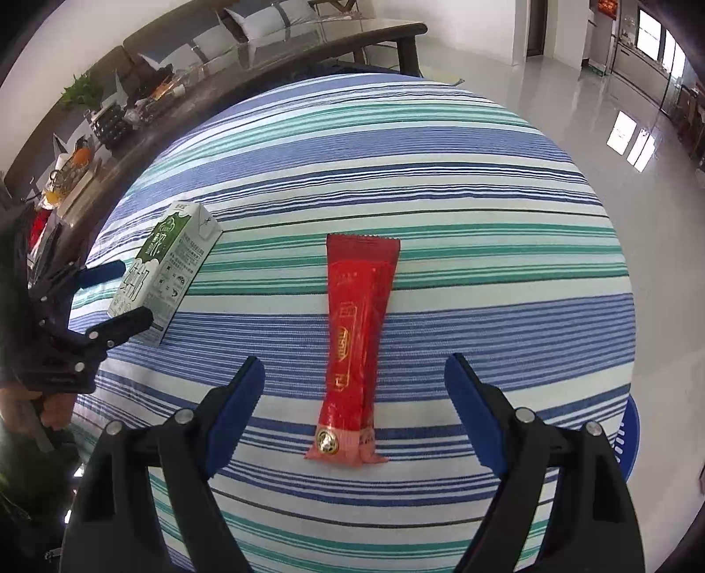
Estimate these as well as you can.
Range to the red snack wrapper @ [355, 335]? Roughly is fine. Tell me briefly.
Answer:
13 cm, roughly.
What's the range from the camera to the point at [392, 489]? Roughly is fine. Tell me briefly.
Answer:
About 12 cm from the camera.
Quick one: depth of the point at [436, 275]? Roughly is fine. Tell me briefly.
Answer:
Close to 17 cm.
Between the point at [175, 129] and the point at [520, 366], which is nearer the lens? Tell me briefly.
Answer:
Should be the point at [520, 366].
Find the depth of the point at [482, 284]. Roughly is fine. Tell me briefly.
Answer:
Roughly 16 cm.
